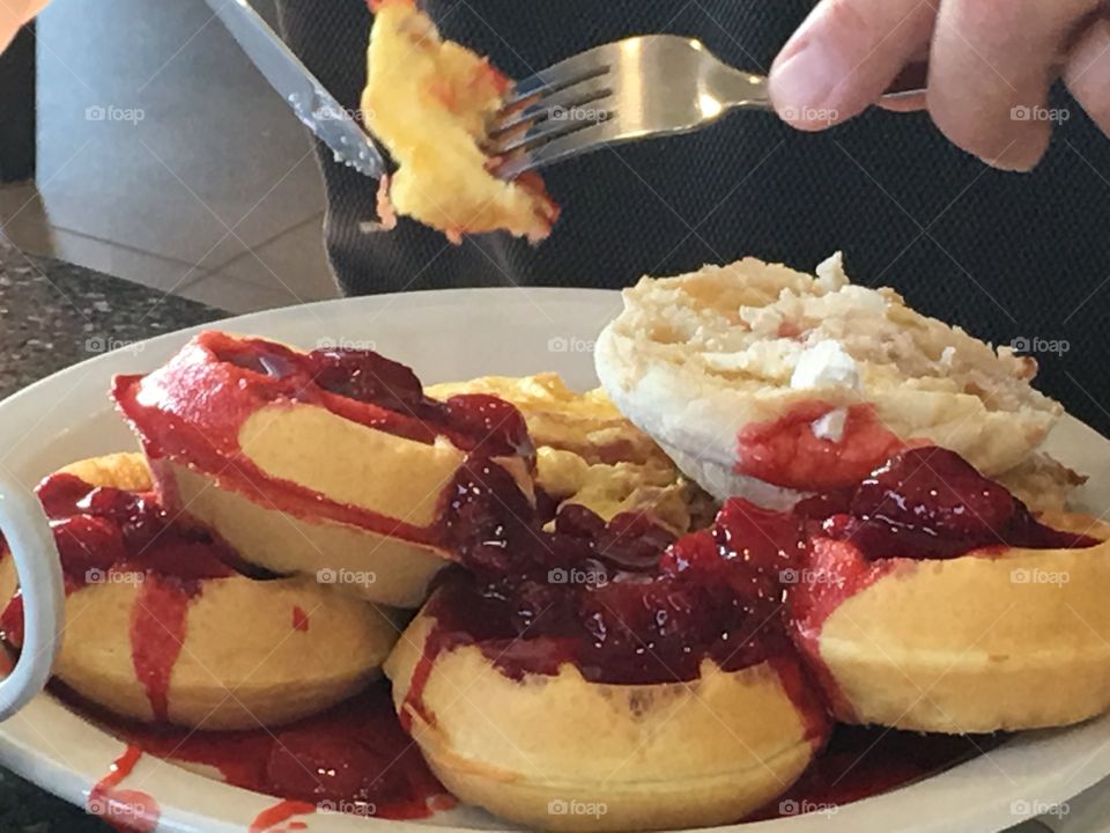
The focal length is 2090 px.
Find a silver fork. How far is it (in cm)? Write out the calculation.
Pixel: (622, 101)
Endpoints: (490, 128), (920, 90)
Apparent size = √((920 - 490)² + (128 - 90)²) = 432 px
Real size ≈ 10.7 cm
Distance from the camera = focal length × real size / apparent size = 2090 × 10.7 / 432 = 51.8 cm
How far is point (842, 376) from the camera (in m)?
0.479
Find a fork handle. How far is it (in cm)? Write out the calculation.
Pixel: (760, 91)
Endpoints: (711, 89), (924, 82)
Apparent size = √((924 - 711)² + (89 - 82)²) = 213 px
Real size ≈ 5.2 cm
Distance from the camera = focal length × real size / apparent size = 2090 × 5.2 / 213 = 51.0 cm
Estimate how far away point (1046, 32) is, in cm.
46.4
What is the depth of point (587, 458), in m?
0.523
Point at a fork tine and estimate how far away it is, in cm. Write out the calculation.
Pixel: (542, 132)
Endpoints: (485, 148), (612, 112)
Apparent size = √((612 - 485)² + (148 - 112)²) = 132 px
Real size ≈ 3.3 cm
Distance from the camera = focal length × real size / apparent size = 2090 × 3.3 / 132 = 52.2 cm
